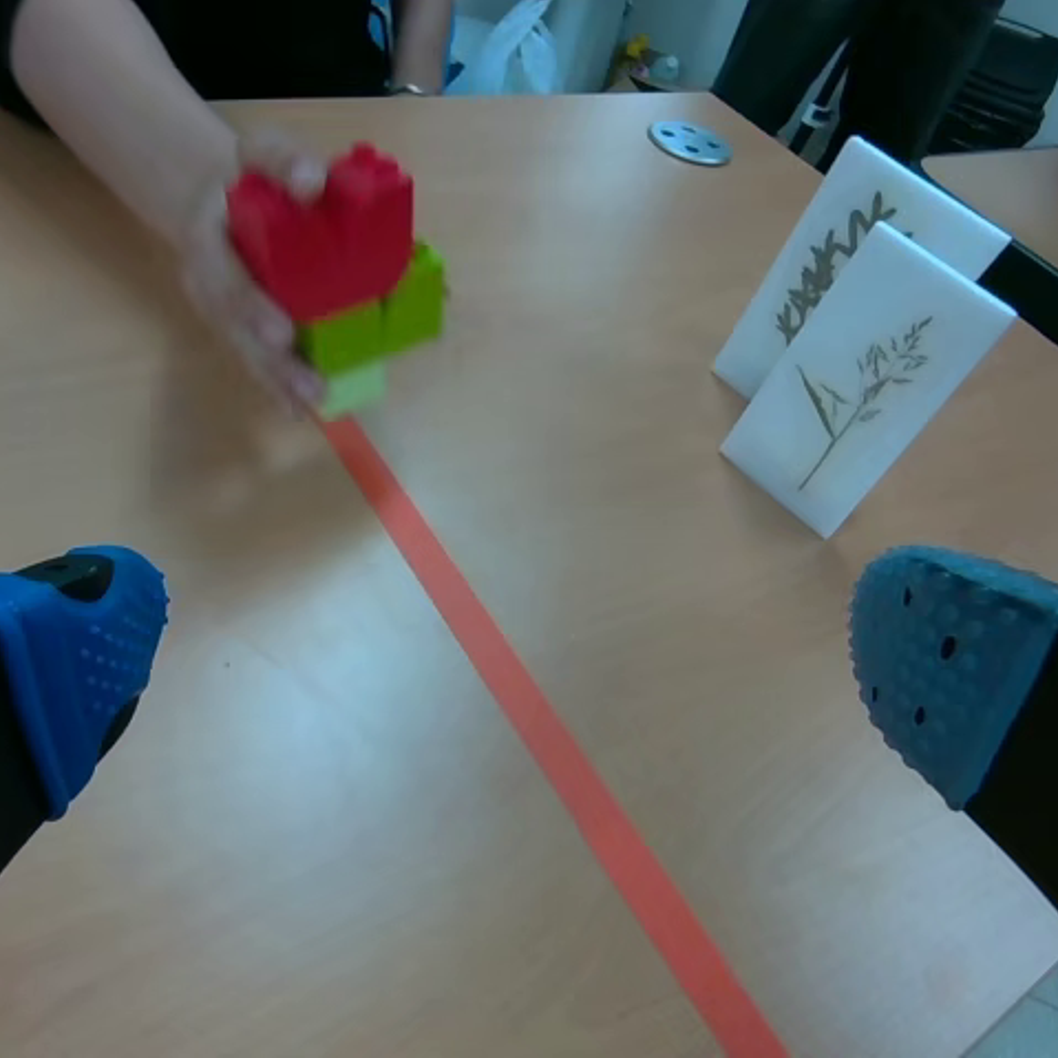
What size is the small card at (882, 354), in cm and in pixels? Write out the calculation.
Real span ≈ 13.9 cm
Endpoints: (776, 496), (947, 268)
Apparent span = sqrt((947 - 776)^2 + (496 - 268)^2) = 285 px
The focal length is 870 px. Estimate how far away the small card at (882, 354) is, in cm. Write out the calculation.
Depth = focal length * real span / apparent span = 870 * 13.9 / 285 = 42.4 cm
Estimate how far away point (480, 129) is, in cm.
69.3
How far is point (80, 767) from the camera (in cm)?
9.8
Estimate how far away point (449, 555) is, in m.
0.392
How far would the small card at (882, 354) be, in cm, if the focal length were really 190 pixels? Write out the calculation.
Depth = focal length * real span / apparent span = 190 * 13.9 / 285 = 9.3 cm
